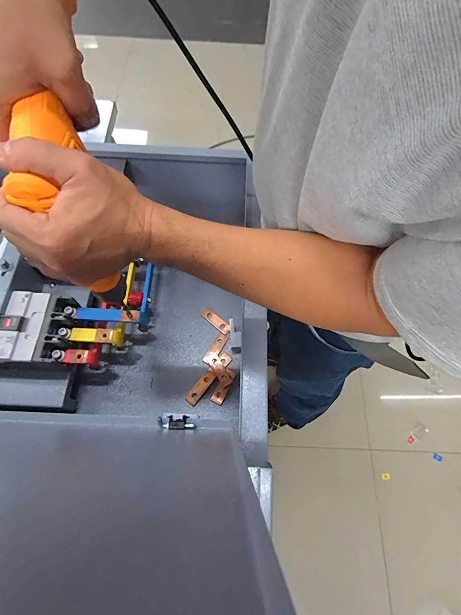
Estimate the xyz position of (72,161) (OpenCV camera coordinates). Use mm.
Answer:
(-110, -102, 227)

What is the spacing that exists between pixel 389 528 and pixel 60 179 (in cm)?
132.7

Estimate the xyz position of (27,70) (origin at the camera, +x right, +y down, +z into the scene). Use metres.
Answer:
(-0.132, -0.154, 0.212)

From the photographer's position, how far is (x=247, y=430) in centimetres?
38.3

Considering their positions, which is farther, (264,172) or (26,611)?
(26,611)

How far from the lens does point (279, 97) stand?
0.244 m

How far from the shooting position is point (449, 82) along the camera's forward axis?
0.416 feet

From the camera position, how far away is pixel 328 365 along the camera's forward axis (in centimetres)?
55.7

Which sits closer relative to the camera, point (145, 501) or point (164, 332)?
point (145, 501)

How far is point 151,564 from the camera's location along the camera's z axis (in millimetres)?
444

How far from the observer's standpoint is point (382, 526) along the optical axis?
106.5cm

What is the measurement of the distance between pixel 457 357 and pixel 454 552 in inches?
47.65

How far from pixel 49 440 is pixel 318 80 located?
0.567 metres

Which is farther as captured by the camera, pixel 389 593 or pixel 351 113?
pixel 389 593

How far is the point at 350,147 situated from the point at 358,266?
0.118 m

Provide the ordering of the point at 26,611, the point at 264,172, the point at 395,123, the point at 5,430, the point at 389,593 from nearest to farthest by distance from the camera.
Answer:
the point at 395,123
the point at 264,172
the point at 26,611
the point at 5,430
the point at 389,593

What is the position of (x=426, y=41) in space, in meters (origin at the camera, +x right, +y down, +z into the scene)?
(0.077, -0.105, 0.129)

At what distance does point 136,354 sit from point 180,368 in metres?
0.082

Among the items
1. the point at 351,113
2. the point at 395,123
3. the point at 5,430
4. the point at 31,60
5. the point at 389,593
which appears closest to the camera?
the point at 395,123

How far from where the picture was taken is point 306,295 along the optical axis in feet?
0.919

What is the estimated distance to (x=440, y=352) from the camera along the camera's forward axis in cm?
22.3

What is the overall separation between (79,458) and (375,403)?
1.015 metres

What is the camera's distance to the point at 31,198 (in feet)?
0.765
